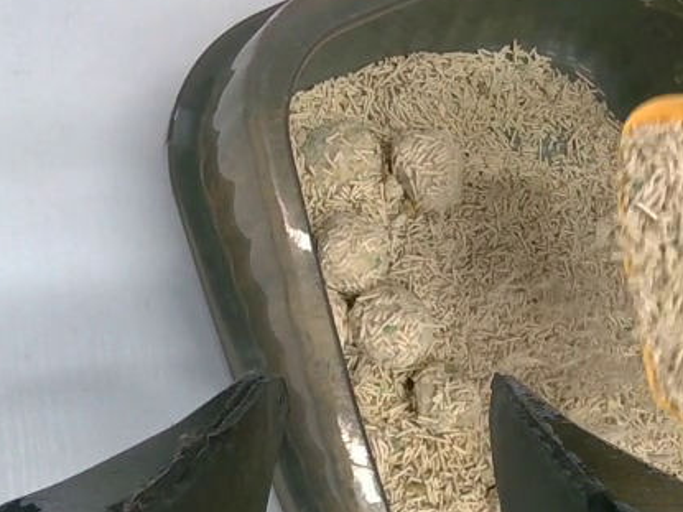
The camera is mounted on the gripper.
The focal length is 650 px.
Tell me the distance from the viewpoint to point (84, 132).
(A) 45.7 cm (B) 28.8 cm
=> (B) 28.8 cm
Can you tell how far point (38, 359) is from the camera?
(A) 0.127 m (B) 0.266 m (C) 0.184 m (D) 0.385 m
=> (B) 0.266 m
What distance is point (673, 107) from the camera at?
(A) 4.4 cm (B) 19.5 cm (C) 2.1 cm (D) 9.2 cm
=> (B) 19.5 cm
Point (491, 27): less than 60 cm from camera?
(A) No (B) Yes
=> (B) Yes
